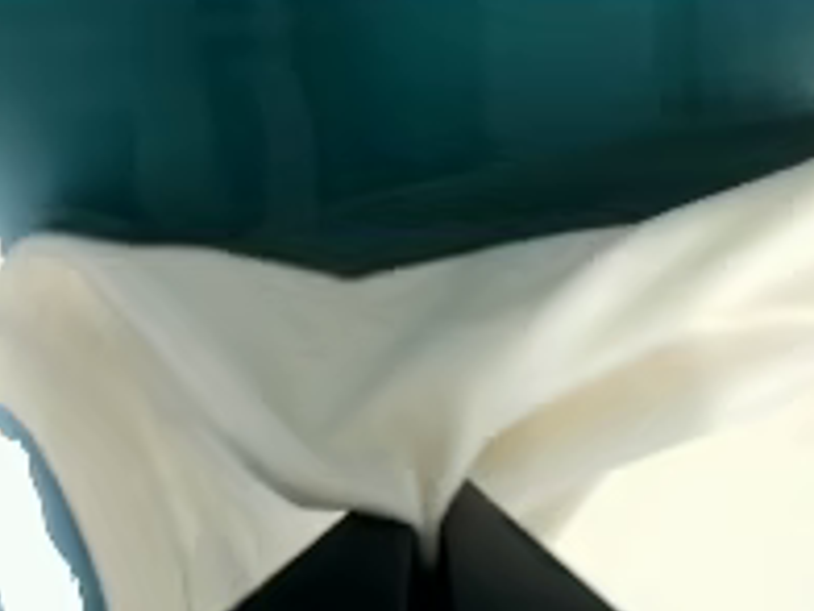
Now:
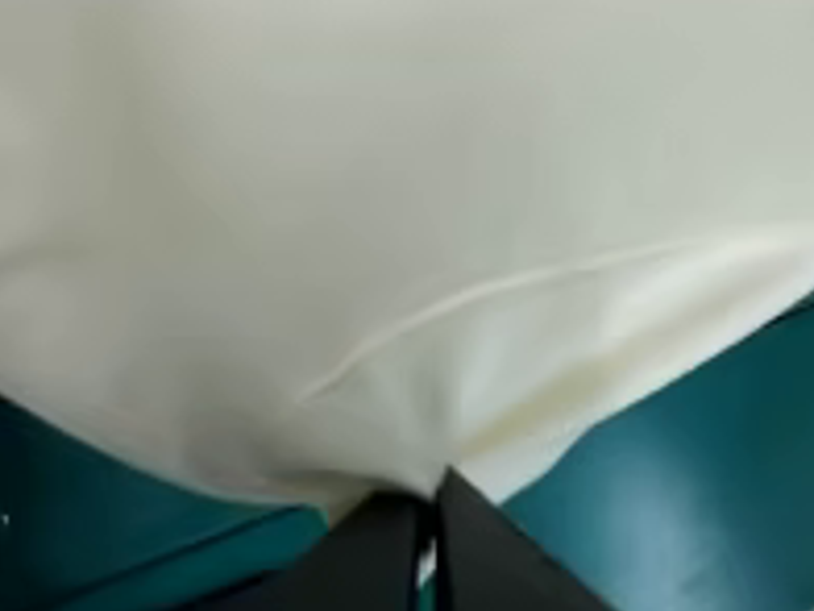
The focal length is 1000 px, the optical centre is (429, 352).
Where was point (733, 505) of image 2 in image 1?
out of view
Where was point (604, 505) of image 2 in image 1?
out of view
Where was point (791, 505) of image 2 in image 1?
out of view
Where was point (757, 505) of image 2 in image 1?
out of view
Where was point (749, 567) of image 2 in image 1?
out of view
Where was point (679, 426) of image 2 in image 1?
out of view
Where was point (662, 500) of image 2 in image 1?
out of view
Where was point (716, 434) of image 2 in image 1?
out of view
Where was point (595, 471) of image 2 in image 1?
out of view
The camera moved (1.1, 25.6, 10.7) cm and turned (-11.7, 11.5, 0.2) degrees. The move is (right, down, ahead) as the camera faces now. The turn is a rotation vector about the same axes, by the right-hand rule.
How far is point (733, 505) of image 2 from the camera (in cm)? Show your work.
Match in image 1: out of view, so can't triangulate
Depth by eye ≈ 46.6 cm
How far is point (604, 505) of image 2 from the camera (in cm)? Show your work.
Match in image 1: out of view, so can't triangulate
Depth by eye ≈ 42.6 cm
